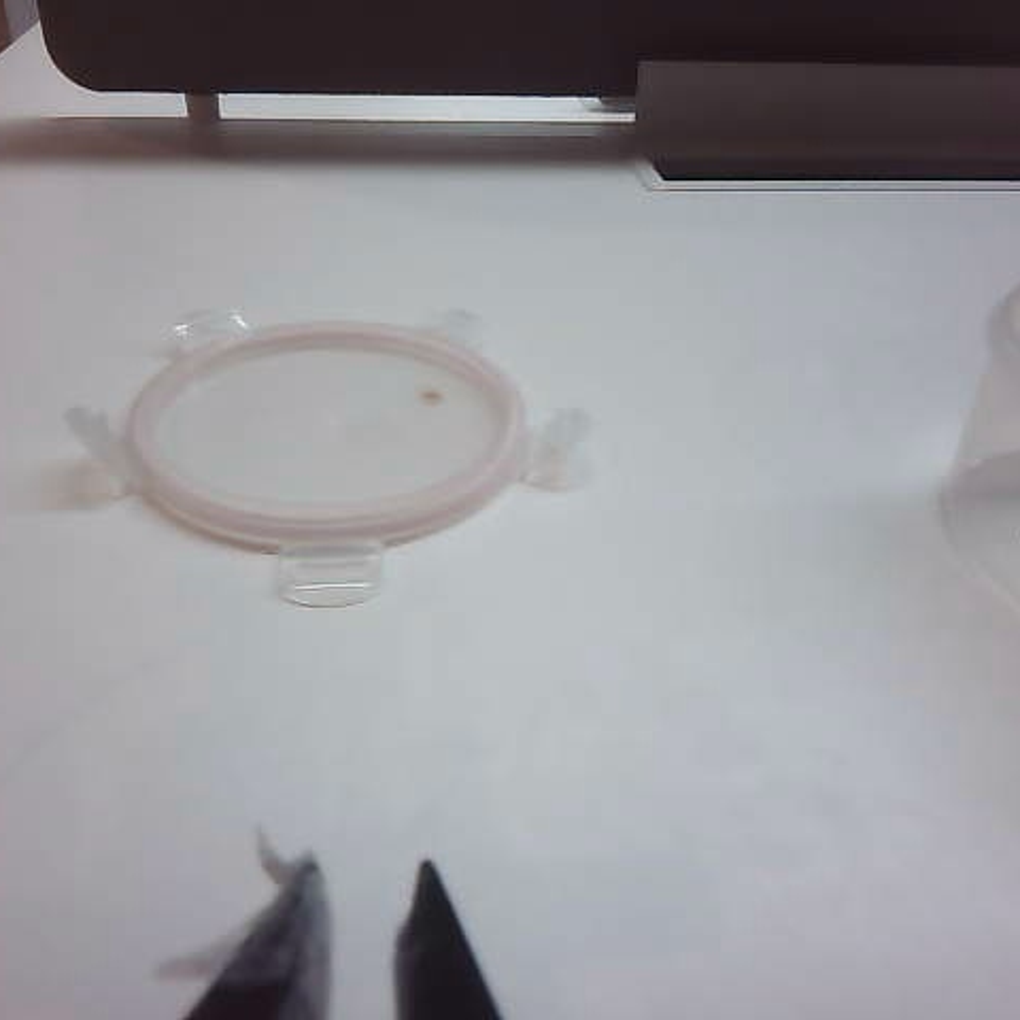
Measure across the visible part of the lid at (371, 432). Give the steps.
Actual span ≈ 15.3 cm
Edge pixels: (128, 442), (523, 426)
Span in the image = sqrt((523 - 128)^2 + (442 - 426)^2) = 395 px
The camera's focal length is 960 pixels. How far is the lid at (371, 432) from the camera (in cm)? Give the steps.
Distance from the camera = focal length * actual span / span in the image = 960 * 15.3 / 395 = 37.2 cm
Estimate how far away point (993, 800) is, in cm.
25.5
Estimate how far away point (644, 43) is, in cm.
71.0
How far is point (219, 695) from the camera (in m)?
0.275
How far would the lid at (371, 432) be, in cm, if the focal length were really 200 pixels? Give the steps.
Distance from the camera = focal length * actual span / span in the image = 200 * 15.3 / 395 = 7.7 cm
